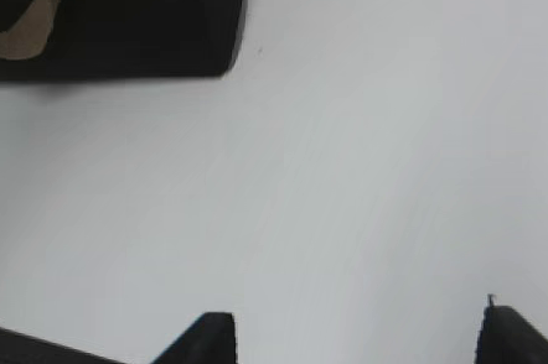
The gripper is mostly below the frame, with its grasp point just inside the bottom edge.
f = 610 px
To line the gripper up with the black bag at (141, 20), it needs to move 13.4cm to the left.
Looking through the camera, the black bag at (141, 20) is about 39.4cm away.
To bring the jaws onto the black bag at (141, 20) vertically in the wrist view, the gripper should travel 3.4cm up.
